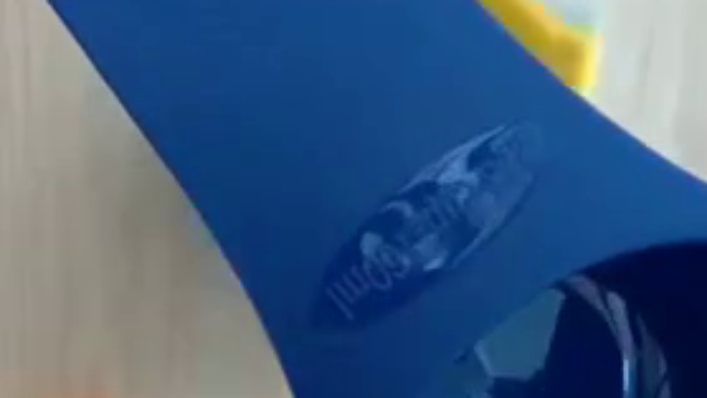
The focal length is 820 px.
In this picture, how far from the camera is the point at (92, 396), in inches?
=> About 7.8 inches from the camera.
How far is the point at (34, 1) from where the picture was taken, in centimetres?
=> The point at (34, 1) sits about 19.7 centimetres away.
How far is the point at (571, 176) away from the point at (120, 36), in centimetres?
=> 4.8 centimetres
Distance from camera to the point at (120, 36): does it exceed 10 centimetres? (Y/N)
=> N
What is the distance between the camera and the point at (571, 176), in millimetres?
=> I'd say 89 millimetres.
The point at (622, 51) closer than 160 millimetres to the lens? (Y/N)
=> N
